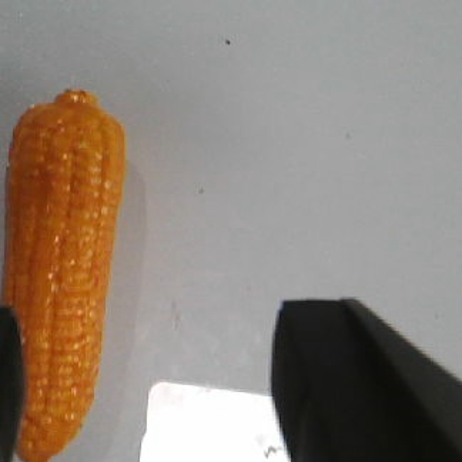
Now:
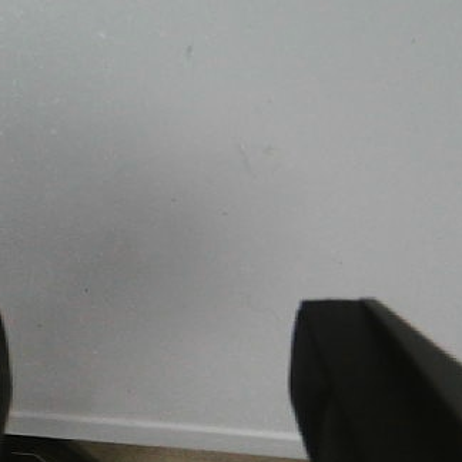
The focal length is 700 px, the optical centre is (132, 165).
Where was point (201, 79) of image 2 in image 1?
[188, 355]
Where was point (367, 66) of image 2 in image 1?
hidden
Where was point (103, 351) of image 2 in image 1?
out of view
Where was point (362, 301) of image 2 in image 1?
on the gripper
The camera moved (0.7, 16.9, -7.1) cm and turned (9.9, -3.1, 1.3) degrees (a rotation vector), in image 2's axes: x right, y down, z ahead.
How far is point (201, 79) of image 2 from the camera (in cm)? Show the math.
Same point in image 1: (188, 355)
Lens distortion: small
Without the rotation = (188, 355) rotated by (-9.9, 3.1, -1.3) degrees = (237, 492)
Disparity in y = 492 - 79 = 413 px
Pixels from centre = 492 - 165 = 327 px
Depth = (focal length * move down - pixels from centre * move ahead) / disparity = (700 * 16.9 - 327 * (-7.1)) / 413 = (11830 - (-2321.7)) / 413 = 14151.7 / 413 = 34.3 cm
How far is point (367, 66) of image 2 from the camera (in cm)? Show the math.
Same point in image 1: hidden, so can't triangulate
Depth by eye ≈ 34.1 cm
